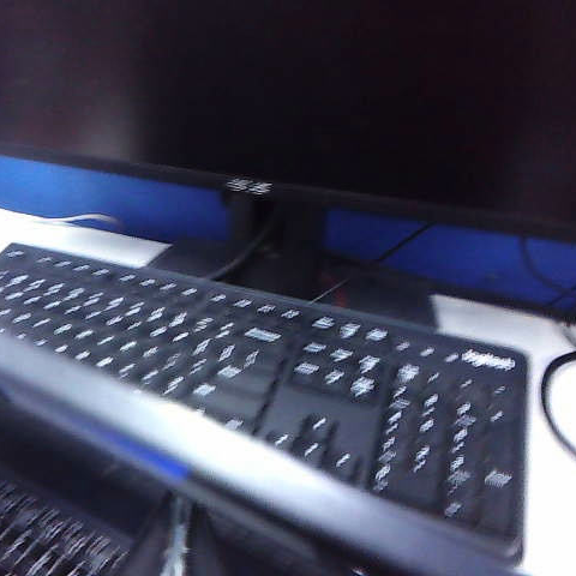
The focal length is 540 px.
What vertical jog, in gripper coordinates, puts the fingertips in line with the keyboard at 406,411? down by 16.2 centimetres
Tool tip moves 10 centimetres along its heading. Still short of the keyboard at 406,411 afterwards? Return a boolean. true
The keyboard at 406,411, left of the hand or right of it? right
